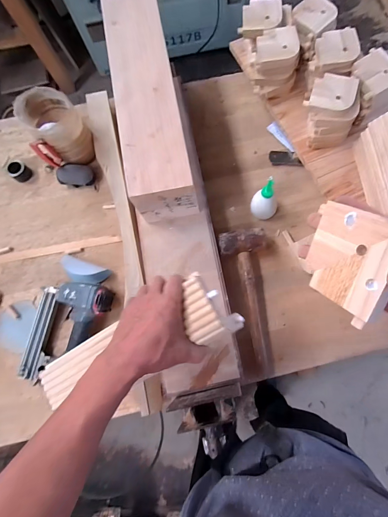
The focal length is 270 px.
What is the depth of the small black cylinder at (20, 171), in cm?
69.9
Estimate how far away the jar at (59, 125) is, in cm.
66.2
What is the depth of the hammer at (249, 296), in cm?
61.5
